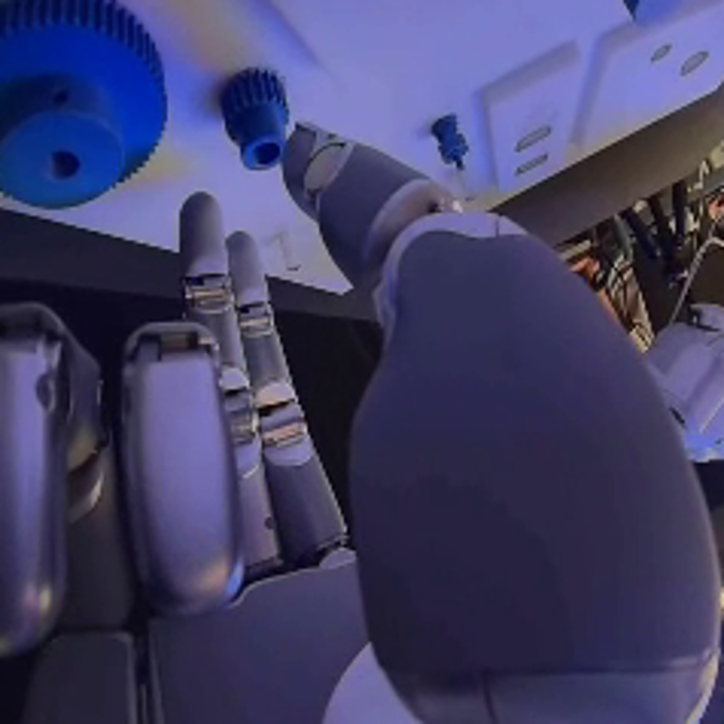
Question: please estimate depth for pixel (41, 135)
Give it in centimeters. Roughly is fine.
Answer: Close to 7 centimeters.

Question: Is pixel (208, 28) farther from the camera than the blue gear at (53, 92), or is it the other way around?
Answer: Pixel (208, 28) is more distant.

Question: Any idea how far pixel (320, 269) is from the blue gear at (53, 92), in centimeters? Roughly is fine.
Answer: Looks like 24 centimeters.

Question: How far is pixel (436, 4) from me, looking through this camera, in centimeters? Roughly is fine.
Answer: Pixel (436, 4) sits about 11 centimeters away.

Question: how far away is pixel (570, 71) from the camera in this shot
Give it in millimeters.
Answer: That's 163 millimeters.

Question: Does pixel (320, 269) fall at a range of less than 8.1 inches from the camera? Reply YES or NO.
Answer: NO

